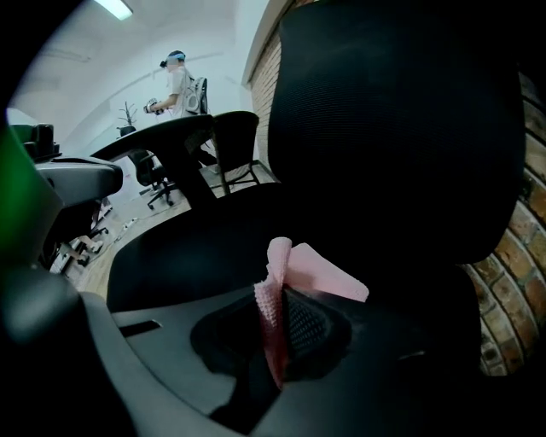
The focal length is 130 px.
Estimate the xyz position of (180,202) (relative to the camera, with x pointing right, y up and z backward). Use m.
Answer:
(-1.179, 0.197, -1.420)

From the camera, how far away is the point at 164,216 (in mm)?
1217

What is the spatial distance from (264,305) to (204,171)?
36.65 inches

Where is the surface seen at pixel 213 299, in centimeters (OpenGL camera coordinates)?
(-3.9, -5.3, -7.1)

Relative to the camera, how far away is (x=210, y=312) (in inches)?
2.25

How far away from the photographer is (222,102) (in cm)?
167.9

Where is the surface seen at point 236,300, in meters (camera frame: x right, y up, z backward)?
(-0.024, -0.054, -0.075)

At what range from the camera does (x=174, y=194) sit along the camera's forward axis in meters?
1.64

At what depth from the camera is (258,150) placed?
2.15 meters

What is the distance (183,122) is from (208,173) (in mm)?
667

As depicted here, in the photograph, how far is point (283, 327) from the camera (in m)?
0.09

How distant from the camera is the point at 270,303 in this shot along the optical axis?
0.09 metres

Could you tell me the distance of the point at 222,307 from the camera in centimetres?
6.3

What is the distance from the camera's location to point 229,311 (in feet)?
0.21
